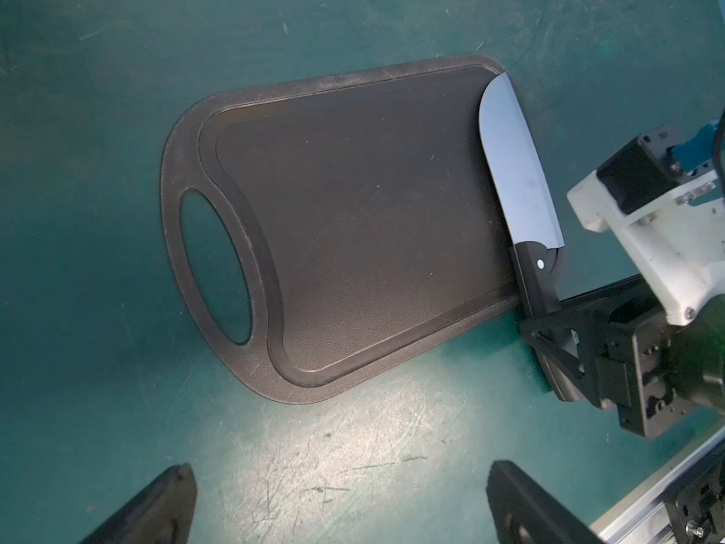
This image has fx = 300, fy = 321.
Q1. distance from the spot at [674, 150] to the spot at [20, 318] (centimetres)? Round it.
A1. 35 centimetres.

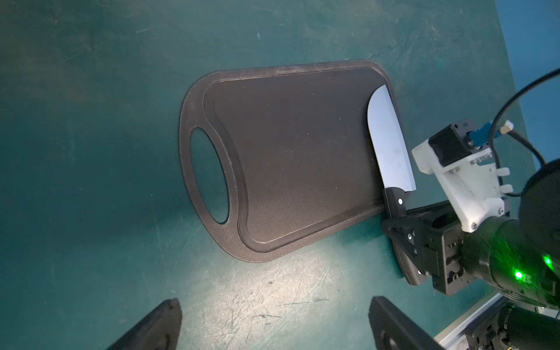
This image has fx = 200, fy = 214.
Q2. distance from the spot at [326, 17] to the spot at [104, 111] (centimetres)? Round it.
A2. 28 centimetres.

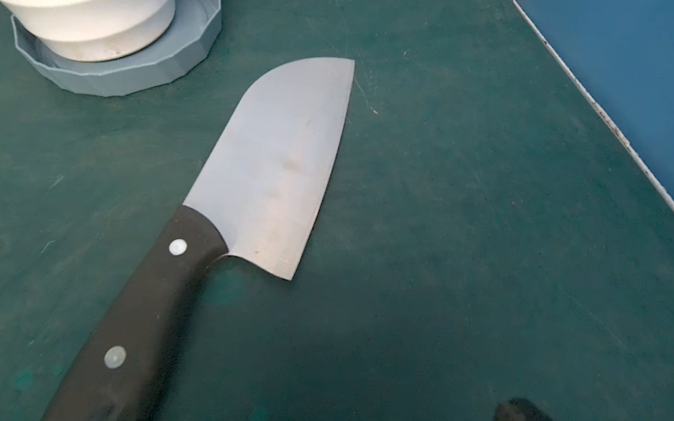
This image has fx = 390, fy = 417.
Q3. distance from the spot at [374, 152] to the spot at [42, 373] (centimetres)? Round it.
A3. 20 centimetres.

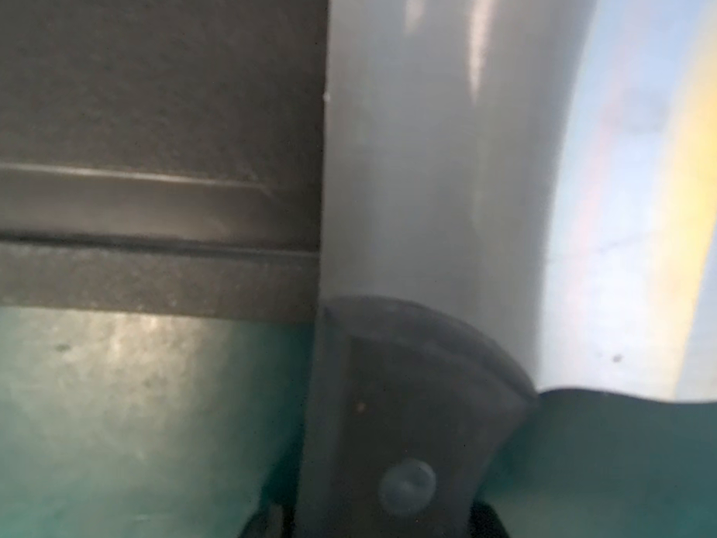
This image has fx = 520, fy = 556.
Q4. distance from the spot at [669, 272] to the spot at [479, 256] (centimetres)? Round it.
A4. 3 centimetres.

